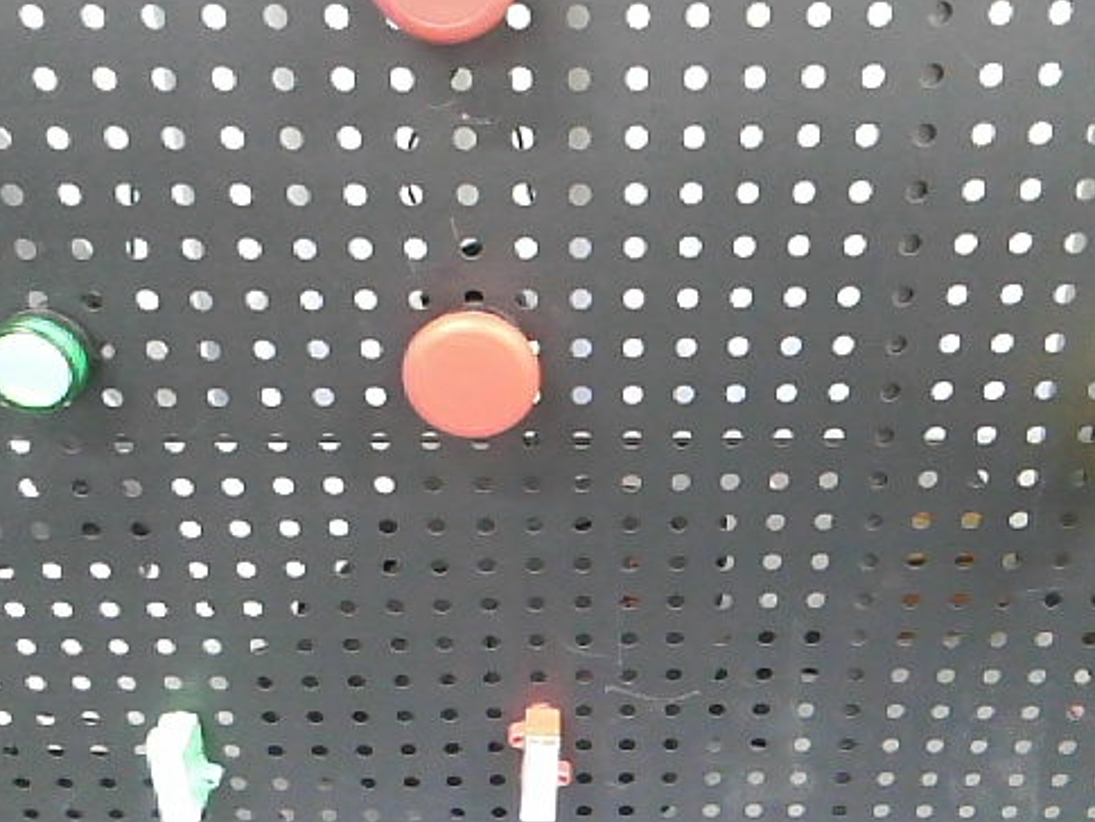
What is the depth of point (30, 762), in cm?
40.6
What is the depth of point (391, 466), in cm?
35.1
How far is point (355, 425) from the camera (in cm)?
34.4
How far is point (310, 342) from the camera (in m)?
0.330
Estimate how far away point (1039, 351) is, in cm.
33.9
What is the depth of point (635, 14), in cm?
29.2
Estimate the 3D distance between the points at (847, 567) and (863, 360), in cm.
7.6
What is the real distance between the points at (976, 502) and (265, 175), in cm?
24.2
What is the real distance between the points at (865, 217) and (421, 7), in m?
0.135
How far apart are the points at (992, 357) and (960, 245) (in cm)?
3.9
